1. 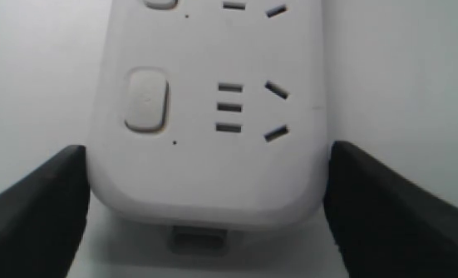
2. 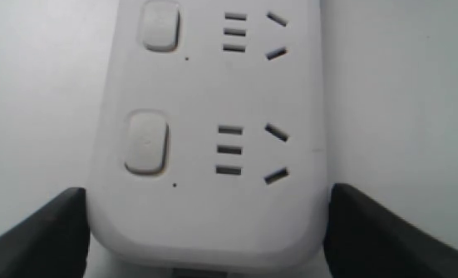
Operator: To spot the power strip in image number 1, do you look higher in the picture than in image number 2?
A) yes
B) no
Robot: A) yes
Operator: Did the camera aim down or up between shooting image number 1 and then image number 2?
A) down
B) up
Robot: B) up
